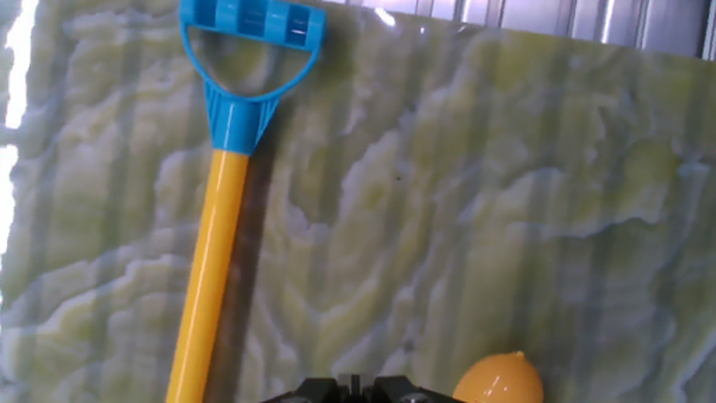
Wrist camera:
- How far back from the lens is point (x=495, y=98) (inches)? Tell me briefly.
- That's 14.0 inches.
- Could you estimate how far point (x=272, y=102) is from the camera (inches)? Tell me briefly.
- It's roughly 13.5 inches from the lens.
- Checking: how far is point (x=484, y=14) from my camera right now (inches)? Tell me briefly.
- Somewhere near 14.0 inches.
